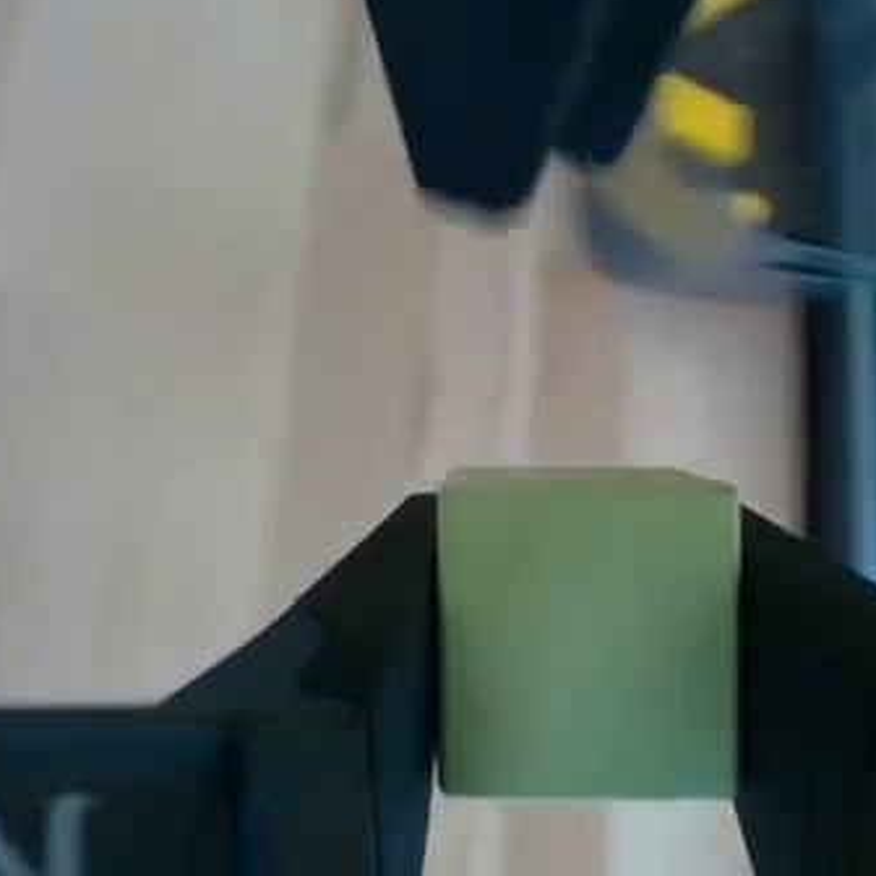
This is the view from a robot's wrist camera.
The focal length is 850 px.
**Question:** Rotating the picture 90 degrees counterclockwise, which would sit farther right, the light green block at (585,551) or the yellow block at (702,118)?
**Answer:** the light green block

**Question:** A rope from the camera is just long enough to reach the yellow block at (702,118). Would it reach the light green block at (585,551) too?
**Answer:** yes

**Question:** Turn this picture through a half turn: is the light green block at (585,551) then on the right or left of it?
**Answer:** left

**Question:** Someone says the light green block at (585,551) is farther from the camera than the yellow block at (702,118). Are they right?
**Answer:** no

